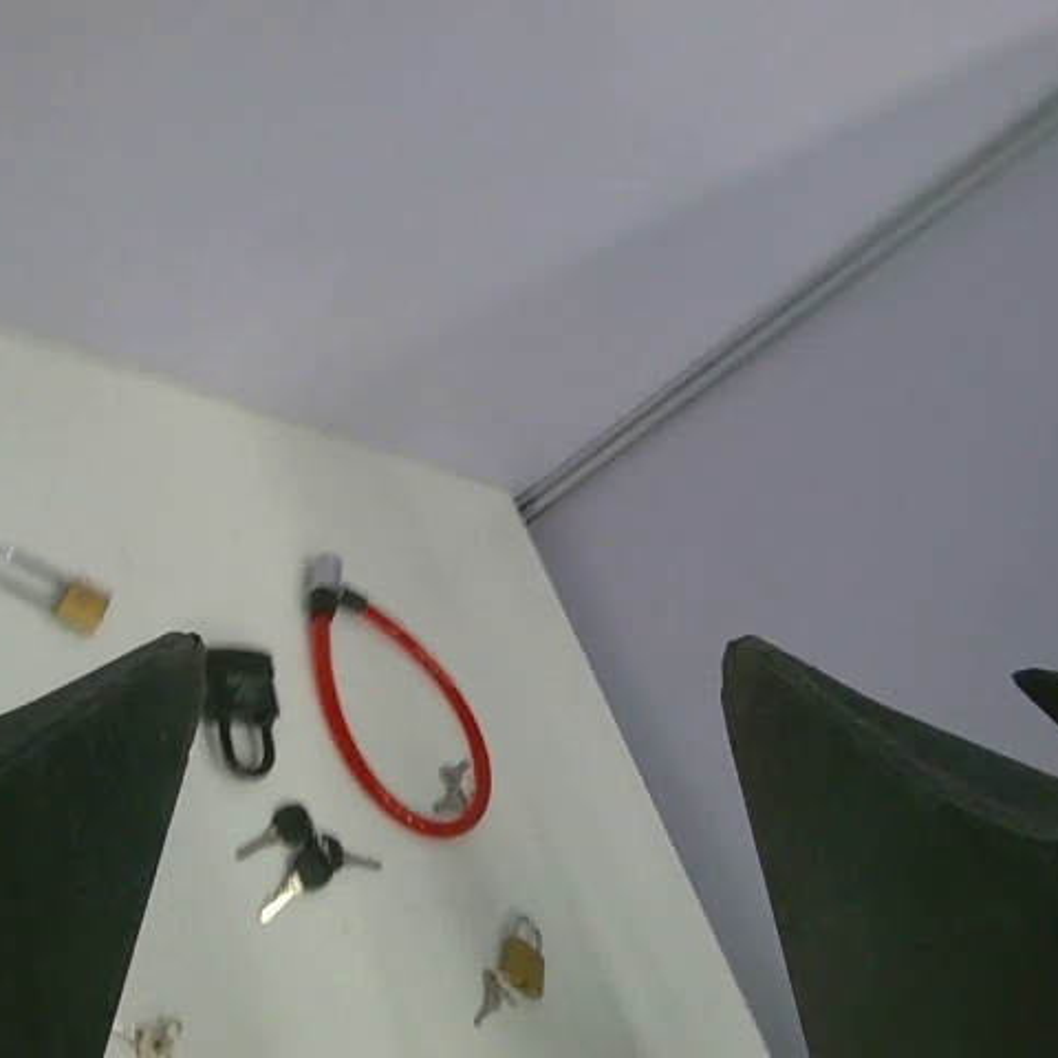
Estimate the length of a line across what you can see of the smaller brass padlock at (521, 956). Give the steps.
True size ~ 5.8 cm
Endpoints: (521, 915), (521, 992)
Size in the image = 992 - 915 = 77 px
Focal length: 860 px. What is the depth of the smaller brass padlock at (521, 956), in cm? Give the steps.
Distance = focal length * true size / size in the image = 860 * 5.8 / 77 = 64.8 cm
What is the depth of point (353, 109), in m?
0.57
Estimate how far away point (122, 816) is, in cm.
11.6
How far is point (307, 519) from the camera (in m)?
0.77
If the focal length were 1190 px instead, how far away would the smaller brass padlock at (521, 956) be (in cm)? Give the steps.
Distance = focal length * true size / size in the image = 1190 * 5.8 / 77 = 89.6 cm
